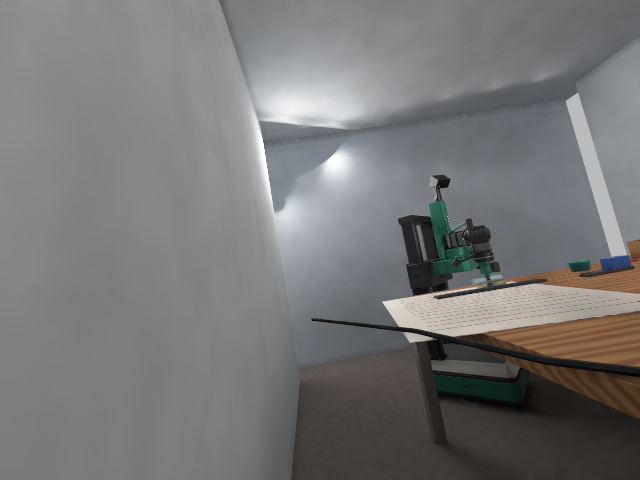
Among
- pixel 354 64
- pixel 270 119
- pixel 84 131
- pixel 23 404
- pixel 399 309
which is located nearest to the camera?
pixel 23 404

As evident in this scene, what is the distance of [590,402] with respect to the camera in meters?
1.55

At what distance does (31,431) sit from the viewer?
0.23 meters

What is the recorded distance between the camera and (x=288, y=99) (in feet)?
8.43

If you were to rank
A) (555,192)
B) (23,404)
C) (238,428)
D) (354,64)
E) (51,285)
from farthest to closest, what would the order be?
(555,192)
(354,64)
(238,428)
(51,285)
(23,404)

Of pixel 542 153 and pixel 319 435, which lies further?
pixel 542 153

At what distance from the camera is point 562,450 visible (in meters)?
1.25

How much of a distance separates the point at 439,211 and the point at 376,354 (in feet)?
5.58

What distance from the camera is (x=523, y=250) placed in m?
3.24

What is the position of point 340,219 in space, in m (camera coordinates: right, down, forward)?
(0.236, -0.236, 3.204)

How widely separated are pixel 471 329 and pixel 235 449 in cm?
68.5

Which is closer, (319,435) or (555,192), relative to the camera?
(319,435)

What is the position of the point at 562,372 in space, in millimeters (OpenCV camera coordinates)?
(434, 237, 499)

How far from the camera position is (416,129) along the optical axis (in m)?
3.38

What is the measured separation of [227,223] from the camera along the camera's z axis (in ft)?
3.18

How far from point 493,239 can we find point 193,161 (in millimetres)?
3447

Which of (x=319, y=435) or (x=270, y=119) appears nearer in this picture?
(x=319, y=435)

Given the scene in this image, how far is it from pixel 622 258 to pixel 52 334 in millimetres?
1914

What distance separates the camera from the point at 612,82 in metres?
2.79

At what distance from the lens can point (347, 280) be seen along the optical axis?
122.87 inches

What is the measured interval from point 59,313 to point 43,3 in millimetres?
356

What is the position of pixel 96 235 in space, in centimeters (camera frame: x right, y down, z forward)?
(-27.7, -0.6, 34.5)

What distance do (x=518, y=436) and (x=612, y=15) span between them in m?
3.19
